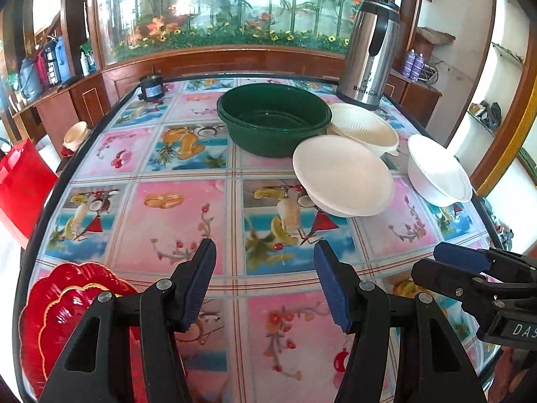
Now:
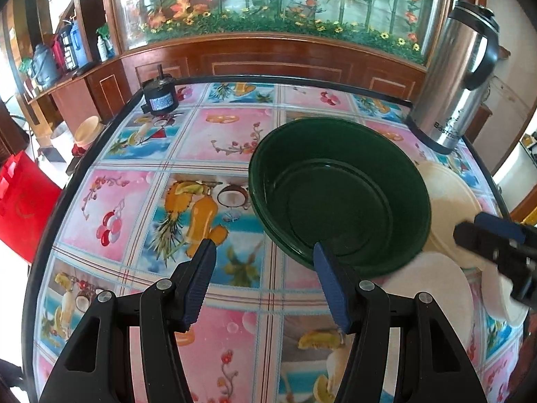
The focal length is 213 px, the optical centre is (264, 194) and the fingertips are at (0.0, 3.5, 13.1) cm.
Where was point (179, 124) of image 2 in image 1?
[167, 104]
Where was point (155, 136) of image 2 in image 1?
[151, 111]
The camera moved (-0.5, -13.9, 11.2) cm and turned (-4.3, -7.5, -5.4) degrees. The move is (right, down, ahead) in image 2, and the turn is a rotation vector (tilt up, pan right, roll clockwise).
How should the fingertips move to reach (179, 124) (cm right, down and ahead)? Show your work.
Match in image 1: (167, 104)
Lens distortion: too large to triangulate
Estimated depth ≈ 30.9 cm
Right of the camera ≈ -13.5 cm
Down from the camera ≈ -11.0 cm
From the fingertips = (right, down, depth) − fingertips = (-13.5, -11.0, 30.9) − (0.0, 3.5, 13.1) = (-13.5, -14.5, 17.8) cm
If I closed now, would that point be between the fingertips? no
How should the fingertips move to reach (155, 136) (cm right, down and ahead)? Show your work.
Match in image 1: (151, 111)
Lens distortion: too large to triangulate
Estimated depth ≈ 29.3 cm
Right of the camera ≈ -17.0 cm
Down from the camera ≈ -9.0 cm
From the fingertips = (right, down, depth) − fingertips = (-17.0, -9.0, 29.3) − (0.0, 3.5, 13.1) = (-17.0, -12.5, 16.2) cm
If I closed now, would that point be between the fingertips? no
